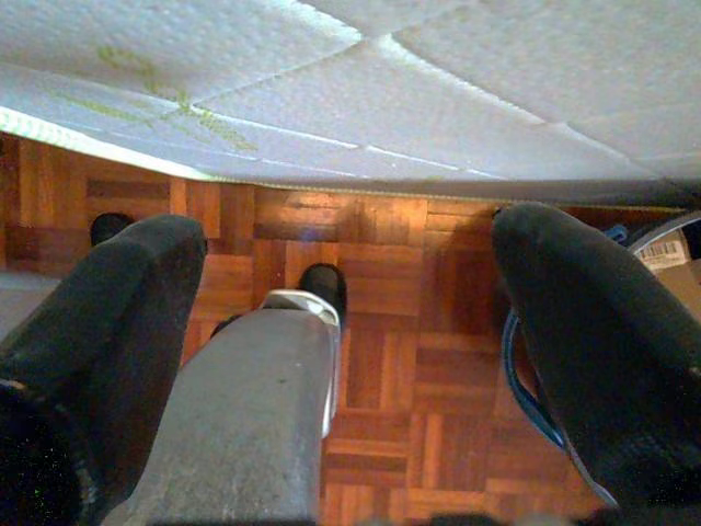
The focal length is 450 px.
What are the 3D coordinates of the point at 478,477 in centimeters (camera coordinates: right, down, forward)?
(19.9, 33.8, 67.3)

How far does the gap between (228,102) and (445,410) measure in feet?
1.96

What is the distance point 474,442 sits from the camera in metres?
0.67

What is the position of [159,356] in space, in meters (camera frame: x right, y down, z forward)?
(-0.033, 0.017, 0.076)

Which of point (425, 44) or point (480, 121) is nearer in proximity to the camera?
point (425, 44)

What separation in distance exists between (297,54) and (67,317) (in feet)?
0.33

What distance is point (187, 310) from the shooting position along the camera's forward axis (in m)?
0.09

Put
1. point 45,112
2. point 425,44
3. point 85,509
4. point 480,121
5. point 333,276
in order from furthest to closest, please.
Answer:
point 333,276 > point 45,112 > point 480,121 > point 425,44 > point 85,509

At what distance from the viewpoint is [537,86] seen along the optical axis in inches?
5.67

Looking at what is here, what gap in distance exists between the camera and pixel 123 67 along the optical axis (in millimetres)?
151

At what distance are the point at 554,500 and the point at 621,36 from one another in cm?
74.6

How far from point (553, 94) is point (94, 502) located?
16.6cm

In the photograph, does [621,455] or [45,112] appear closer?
[621,455]

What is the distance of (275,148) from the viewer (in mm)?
299

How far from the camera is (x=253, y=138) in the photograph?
253 mm

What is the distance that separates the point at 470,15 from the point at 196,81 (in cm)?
10.3

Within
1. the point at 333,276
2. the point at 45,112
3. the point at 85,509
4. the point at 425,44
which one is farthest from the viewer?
the point at 333,276

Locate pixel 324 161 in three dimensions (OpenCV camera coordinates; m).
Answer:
(-0.019, -0.077, 0.356)

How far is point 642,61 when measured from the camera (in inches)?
4.77

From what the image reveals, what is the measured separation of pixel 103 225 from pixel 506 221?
2.126 ft

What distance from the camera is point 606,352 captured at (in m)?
0.07

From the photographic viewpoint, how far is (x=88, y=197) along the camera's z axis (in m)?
0.63

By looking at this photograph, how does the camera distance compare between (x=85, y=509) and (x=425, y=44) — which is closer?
(x=85, y=509)
